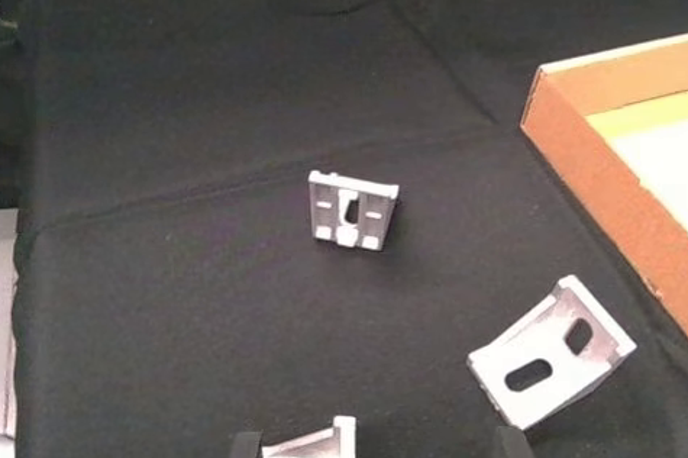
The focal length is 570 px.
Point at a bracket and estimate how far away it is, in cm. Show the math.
Position in the image: (540, 350)
Edge pixels: (492, 404), (605, 311)
Apparent span = sqrt((605 - 492)^2 + (404 - 311)^2) = 146 px
Actual span: about 5.5 cm
Distance from the camera = focal length * actual span / apparent span = 570 * 5.5 / 146 = 21.5 cm
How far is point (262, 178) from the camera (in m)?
0.296
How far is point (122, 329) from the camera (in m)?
0.243
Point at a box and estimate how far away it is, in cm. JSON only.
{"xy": [672, 135], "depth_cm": 32.3}
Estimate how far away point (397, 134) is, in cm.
31.8
